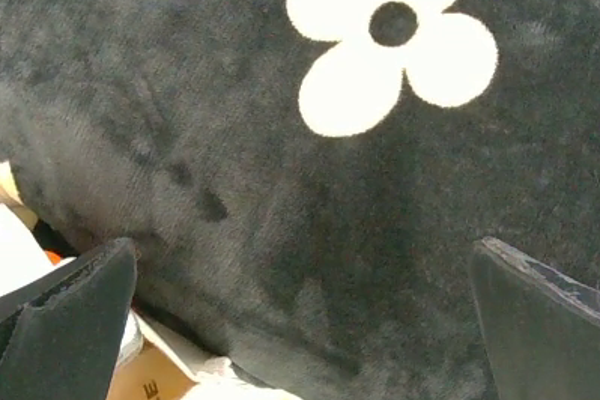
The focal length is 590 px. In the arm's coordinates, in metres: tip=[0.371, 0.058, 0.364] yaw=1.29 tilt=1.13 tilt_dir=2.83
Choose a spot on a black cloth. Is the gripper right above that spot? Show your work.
Black cloth: at (269, 155)
Where the gripper would land: (284, 291)
Gap right in the image ≈ -0.009 m
Gap up in the image ≈ 0.062 m
Image right, in the arm's axes = (cos(yaw), sin(yaw)) = (cos(1.29), sin(1.29)) = (0.277, 0.961)
Image up, in the arm's axes = (-sin(yaw), cos(yaw)) = (-0.961, 0.277)
Move = gap right × image right + gap up × image up = -0.009 × (0.277, 0.961) + 0.062 × (-0.961, 0.277) = (-0.062, 0.009) m
New position = tip + move = (0.371, 0.058) + (-0.062, 0.009) = (0.309, 0.067) m
Length of the move = √((-0.062)² + 0.009²) = 0.063 m
Lined up (within 0.02 m)? 0.063 ≥ 0.02, so no
